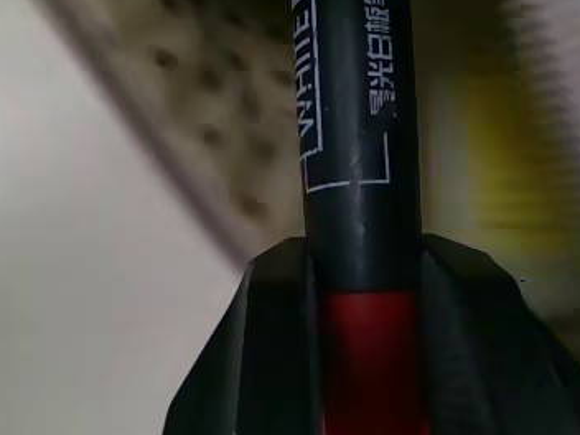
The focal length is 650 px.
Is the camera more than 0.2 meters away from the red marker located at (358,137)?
No.
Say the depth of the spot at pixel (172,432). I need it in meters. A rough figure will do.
Roughly 0.06 meters.
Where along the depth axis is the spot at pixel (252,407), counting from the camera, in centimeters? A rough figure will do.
Roughly 6 centimeters.
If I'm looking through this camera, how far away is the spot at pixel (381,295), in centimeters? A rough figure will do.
Roughly 9 centimeters.
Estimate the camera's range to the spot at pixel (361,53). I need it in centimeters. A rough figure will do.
Roughly 9 centimeters.
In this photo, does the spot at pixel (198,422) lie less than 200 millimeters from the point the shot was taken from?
Yes.
